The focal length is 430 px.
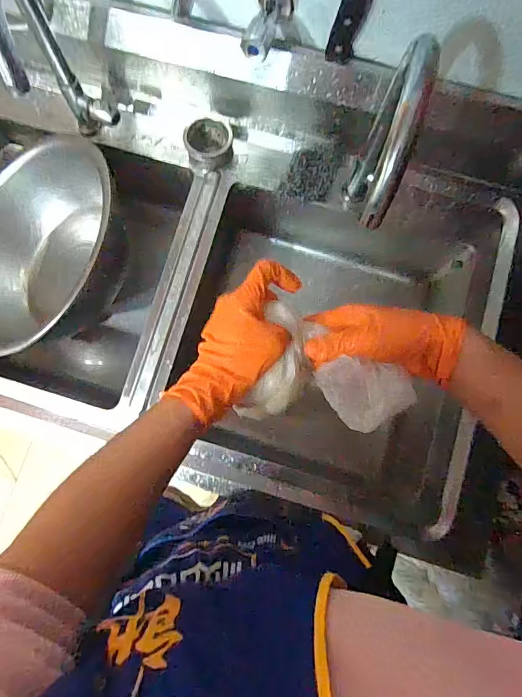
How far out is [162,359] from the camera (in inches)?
26.06

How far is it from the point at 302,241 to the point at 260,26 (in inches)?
16.60

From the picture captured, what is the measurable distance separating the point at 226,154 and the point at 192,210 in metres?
0.106

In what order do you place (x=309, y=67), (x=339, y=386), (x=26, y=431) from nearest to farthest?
1. (x=339, y=386)
2. (x=309, y=67)
3. (x=26, y=431)

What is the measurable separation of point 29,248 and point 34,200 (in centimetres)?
9.2

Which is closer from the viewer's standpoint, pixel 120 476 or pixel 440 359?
pixel 120 476

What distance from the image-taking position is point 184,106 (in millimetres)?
730

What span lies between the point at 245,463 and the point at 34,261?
22.75 inches

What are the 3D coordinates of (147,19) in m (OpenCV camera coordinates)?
(-0.161, -0.464, 0.597)

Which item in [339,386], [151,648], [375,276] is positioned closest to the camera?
[151,648]

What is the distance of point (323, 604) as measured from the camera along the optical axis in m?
0.289

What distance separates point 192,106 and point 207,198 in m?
0.190

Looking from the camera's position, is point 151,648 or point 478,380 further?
point 478,380

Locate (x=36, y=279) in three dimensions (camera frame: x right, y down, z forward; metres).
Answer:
(-0.443, -0.137, 0.842)

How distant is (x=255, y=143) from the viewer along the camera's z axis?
69.8 centimetres

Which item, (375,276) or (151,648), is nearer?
(151,648)

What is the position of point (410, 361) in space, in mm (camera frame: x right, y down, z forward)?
(140, 12, 414)

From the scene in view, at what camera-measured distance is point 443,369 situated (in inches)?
15.95

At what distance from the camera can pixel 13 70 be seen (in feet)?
1.278

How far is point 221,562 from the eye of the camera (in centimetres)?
44.0

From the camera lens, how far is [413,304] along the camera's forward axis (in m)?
0.851

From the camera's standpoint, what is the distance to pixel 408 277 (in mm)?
837

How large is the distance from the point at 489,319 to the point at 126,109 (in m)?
0.674
